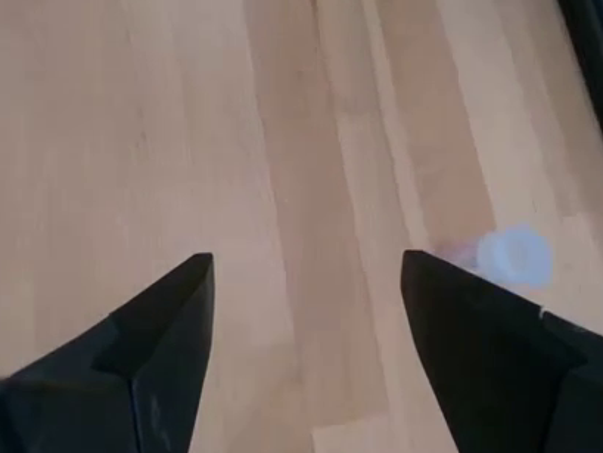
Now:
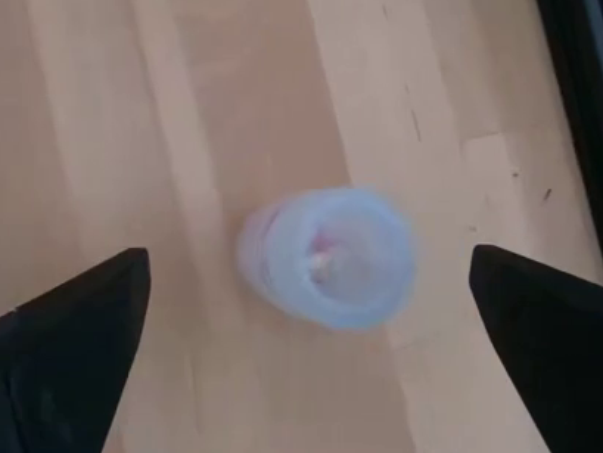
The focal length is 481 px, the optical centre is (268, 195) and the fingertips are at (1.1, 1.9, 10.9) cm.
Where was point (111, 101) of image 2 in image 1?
[377, 188]
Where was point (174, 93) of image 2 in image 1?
[407, 184]
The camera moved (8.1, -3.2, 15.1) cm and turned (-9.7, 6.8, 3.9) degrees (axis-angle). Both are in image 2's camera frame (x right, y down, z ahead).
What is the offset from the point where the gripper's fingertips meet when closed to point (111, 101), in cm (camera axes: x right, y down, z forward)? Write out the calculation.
Match in image 1: (377, 188)
Lens distortion: small
Without the rotation = (377, 188) rotated by (9.7, -6.8, -3.9) degrees = (316, 101)
Shift in x = 316 − 111 = 205 px
Pixels from centre = 316 − 268 = 48 px
Depth = (focal length × move right − pixels from centre × move ahead) ÷ shift = (481 × 8.1 − 48 × 15.1) ÷ 205 = (3896.1 − 724.8) ÷ 205 = 3171.3 ÷ 205 = 15.5 cm
Right of the camera = (x − centre x) × depth ÷ focal length = (111 − 268) × 15.5 ÷ 481 = -5.1 cm
Down from the camera = (y − centre y) × depth ÷ focal length = (101 − 195) × 15.5 ÷ 481 = -3.0 cm
From the fingertips = (right, down, depth) − fingertips = (-5.1, -3.0, 15.5) − (1.1, 1.9, 10.9) = (-6.2, -4.9, 4.6) cm
If I closed now, would that point be between the fingertips? no
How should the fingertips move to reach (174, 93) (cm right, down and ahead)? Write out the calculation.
Match in image 1: (407, 184)
Lens distortion: small
Without the rotation = (407, 184) rotated by (9.7, -6.8, -3.9) degrees = (345, 95)
Shift in x = 345 − 174 = 171 px
Pixels from centre = 345 − 268 = 77 px
Depth = (focal length × move right − pixels from centre × move ahead) ÷ shift = (481 × 8.1 − 77 × 15.1) ÷ 171 = (3896.1 − 1162.7) ÷ 171 = 2733.4 ÷ 171 = 16.0 cm
Right of the camera = (x − centre x) × depth ÷ focal length = (174 − 268) × 16.0 ÷ 481 = -3.1 cm
Down from the camera = (y − centre y) × depth ÷ focal length = (93 − 195) × 16.0 ÷ 481 = -3.4 cm
From the fingertips = (right, down, depth) − fingertips = (-3.1, -3.4, 16.0) − (1.1, 1.9, 10.9) = (-4.2, -5.3, 5.1) cm
If I closed now, would that point be between the fingertips? no
